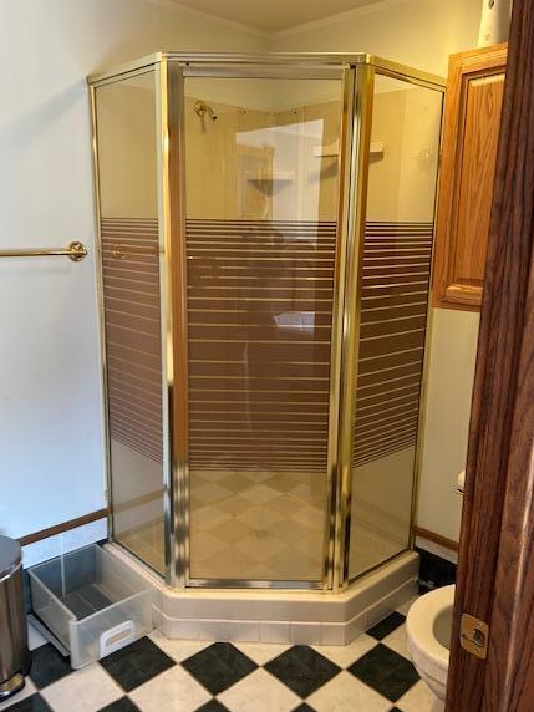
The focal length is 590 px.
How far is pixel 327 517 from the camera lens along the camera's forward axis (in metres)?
2.28

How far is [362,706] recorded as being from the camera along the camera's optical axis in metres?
1.97

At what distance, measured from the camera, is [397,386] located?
2.36m

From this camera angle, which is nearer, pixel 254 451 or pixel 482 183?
pixel 482 183

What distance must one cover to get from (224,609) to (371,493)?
726 millimetres

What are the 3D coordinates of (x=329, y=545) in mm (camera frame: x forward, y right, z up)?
(2281, 241, -736)

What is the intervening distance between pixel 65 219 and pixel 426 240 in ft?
4.65

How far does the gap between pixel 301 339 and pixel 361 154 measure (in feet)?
2.20

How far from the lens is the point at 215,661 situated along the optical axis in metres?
2.15

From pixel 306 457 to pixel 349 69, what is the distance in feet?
4.51

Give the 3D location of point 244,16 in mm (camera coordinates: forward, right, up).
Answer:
(2608, -100, 1510)

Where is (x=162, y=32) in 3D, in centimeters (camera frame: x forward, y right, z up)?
(246, -44, 136)

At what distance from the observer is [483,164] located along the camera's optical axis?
6.17ft

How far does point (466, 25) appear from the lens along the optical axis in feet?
7.04

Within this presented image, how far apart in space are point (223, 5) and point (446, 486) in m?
2.22

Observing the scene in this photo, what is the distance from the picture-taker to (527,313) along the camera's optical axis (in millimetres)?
614

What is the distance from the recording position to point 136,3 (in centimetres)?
234

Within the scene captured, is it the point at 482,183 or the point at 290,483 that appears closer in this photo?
the point at 482,183

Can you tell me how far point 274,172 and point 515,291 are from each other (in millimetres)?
1569

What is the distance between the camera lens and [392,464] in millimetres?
2428
